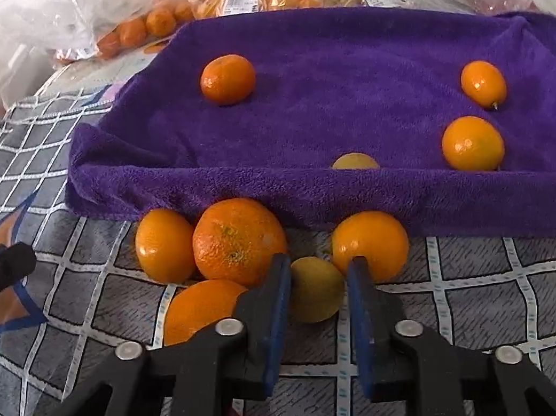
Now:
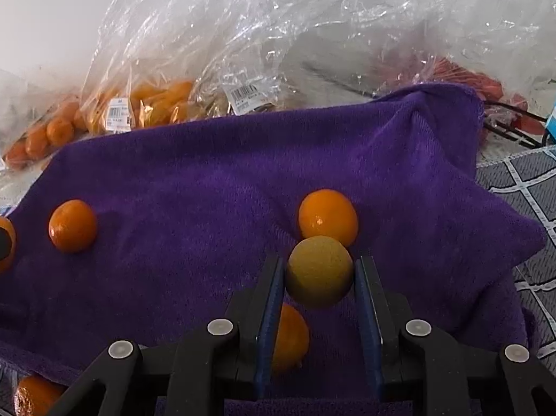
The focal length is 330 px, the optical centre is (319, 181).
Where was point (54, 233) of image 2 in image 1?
[211, 83]
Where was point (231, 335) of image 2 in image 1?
on the gripper
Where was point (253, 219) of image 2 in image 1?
[417, 80]
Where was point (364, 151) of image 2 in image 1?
[488, 49]
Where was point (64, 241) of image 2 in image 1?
[224, 89]
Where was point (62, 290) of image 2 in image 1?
[219, 135]
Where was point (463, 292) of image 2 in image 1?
out of view
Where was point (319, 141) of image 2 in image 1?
[451, 37]
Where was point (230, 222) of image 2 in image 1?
[396, 82]
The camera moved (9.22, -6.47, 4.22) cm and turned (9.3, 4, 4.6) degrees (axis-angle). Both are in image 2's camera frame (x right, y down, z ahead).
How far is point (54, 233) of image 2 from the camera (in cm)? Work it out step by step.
Same point in image 1: (211, 83)
Lens distortion: too large to triangulate
Depth by eye ≈ 17.3 cm
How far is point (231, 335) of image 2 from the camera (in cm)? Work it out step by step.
Same point in image 1: it moves with the camera, so can't triangulate
Depth by eye ≈ 7.0 cm
